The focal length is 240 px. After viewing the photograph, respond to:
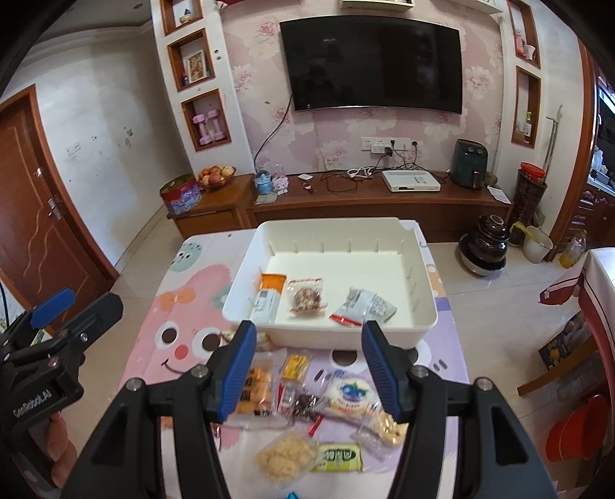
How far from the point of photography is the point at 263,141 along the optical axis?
1.394 meters

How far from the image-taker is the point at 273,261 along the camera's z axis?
1.699ft

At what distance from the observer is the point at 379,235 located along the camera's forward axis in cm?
46.5

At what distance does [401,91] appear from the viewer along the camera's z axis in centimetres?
102.5

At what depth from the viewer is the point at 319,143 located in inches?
54.53

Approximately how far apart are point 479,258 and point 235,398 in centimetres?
146.1

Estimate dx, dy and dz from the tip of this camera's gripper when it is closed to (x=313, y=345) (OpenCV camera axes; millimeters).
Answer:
(7, 87, 216)

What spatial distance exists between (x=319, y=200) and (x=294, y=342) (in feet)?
3.395

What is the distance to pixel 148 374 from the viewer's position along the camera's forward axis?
1.145ft

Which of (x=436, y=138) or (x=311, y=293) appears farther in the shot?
(x=436, y=138)

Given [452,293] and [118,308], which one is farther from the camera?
[452,293]

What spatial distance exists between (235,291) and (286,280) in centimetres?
12.6

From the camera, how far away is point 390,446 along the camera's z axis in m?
0.226

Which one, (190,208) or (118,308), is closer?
(118,308)

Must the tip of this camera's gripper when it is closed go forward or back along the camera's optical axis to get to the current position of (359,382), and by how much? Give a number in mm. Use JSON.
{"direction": "forward", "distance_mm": 150}

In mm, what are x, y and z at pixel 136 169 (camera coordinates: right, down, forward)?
(-1813, -1007, 1838)

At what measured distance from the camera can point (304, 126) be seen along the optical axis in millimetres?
1305

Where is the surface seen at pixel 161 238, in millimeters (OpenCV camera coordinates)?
(-1426, -246, 1949)

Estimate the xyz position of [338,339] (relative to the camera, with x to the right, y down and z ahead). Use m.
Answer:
(0.042, 0.104, 0.314)

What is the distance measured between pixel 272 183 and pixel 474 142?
1376 millimetres

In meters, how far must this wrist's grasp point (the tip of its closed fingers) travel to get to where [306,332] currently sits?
0.188

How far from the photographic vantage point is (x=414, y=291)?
0.381 m

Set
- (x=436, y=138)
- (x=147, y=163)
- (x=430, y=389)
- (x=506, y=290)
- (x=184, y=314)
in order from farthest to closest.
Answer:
(x=147, y=163) → (x=436, y=138) → (x=506, y=290) → (x=184, y=314) → (x=430, y=389)

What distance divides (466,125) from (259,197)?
150.1cm

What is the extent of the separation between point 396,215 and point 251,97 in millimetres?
1156

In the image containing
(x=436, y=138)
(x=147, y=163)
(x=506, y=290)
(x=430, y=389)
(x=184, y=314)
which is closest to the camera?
(x=430, y=389)

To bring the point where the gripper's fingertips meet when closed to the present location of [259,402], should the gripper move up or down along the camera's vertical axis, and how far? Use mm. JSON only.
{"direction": "down", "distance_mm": 148}
